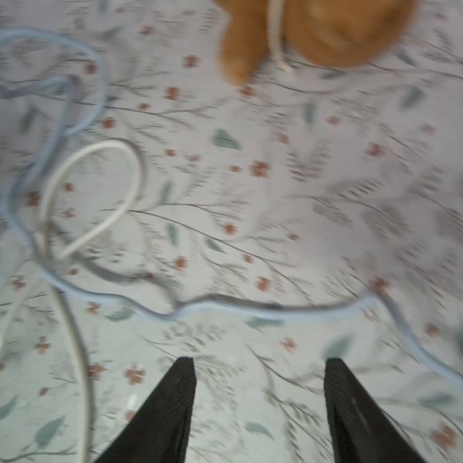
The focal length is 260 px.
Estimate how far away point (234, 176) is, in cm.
25.2
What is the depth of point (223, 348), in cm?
22.0
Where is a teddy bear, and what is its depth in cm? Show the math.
Position in the image: (337, 32)
Opposite edges: (222, 42), (392, 42)
Span in the image = 392 - 222 = 170 px
True span ≈ 14.7 cm
Distance = focal length × true span / span in the image = 260 × 14.7 / 170 = 22.5 cm
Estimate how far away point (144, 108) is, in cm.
28.0
